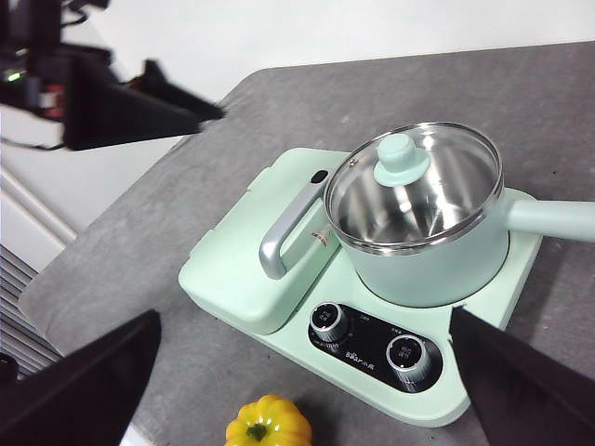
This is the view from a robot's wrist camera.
Compute the lateral displacement of the knob at x=329, y=324 from the center of the fingertips. Use centimeters.
right 2.3 cm

Compute the lateral displacement of the lid at x=418, y=186 from the center of the fingertips. Use centimeters.
right 9.6 cm

Along the tool's pointing axis, how far past the tip is the knob at x=329, y=324? Use centimeters.
22.7 cm

Please estimate how far the lid at x=418, y=186 lies ahead of the gripper tips along its pointing axis. Use centimeters.
23.7 cm

Homework: in the wrist camera image, how far above or below the gripper axis is the knob at x=329, y=324? Use centimeters.
down 16.0 cm

